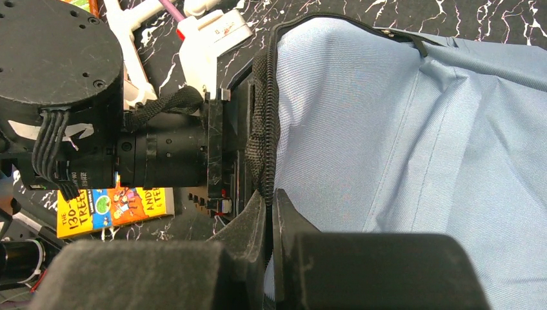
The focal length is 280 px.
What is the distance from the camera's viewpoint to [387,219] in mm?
275

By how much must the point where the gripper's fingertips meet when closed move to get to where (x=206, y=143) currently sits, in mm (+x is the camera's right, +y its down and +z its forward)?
(-46, -30, 48)

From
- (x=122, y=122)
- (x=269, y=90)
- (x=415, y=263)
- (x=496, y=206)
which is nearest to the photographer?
(x=415, y=263)

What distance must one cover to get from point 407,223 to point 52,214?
1.813ft

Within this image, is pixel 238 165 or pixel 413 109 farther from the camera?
pixel 413 109

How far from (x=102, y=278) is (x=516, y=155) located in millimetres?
328

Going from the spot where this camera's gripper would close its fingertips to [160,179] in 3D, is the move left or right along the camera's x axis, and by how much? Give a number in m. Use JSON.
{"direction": "left", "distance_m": 0.077}

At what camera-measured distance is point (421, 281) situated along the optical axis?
31 mm

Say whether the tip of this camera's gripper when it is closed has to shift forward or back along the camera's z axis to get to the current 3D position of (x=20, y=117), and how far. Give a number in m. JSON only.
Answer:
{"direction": "back", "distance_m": 0.033}

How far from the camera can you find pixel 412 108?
292 mm

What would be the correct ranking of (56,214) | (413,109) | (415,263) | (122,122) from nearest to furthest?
(415,263)
(122,122)
(413,109)
(56,214)

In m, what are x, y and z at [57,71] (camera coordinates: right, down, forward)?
(-0.089, -0.036, 0.114)

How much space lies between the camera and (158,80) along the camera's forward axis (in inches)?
19.00

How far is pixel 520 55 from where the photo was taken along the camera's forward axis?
11.37 inches

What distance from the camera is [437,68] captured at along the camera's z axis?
291 millimetres

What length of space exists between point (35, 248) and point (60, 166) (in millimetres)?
402

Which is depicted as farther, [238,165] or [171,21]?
[171,21]

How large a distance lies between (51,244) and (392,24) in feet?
2.062

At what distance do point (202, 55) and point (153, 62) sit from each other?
342mm

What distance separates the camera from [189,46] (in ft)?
0.718

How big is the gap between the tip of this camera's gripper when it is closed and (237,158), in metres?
0.056

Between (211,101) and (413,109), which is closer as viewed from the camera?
(211,101)

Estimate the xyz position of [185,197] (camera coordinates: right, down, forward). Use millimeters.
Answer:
(-131, 58, 414)

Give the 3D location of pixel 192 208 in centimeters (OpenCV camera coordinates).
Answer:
(-11.8, 7.4, 40.6)

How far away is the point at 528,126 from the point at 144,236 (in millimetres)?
479

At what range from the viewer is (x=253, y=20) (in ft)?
1.511

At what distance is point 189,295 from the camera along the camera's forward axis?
0.030 metres
